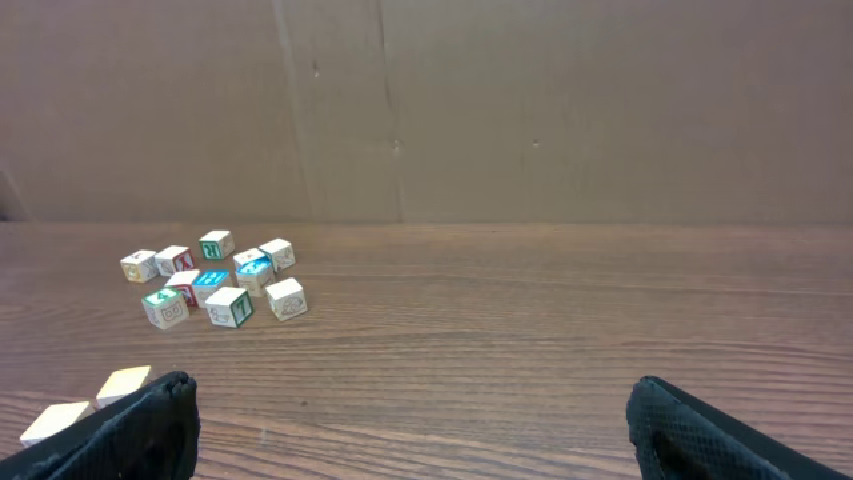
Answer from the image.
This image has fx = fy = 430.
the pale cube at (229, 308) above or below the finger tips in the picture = Above
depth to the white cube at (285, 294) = 44 centimeters
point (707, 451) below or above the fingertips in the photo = Below
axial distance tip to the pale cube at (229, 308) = 29 centimeters
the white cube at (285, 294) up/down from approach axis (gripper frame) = Down: 16 centimeters
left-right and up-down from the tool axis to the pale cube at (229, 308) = Left: 20 centimeters, down: 17 centimeters
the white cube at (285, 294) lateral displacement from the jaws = Left: 14 centimeters
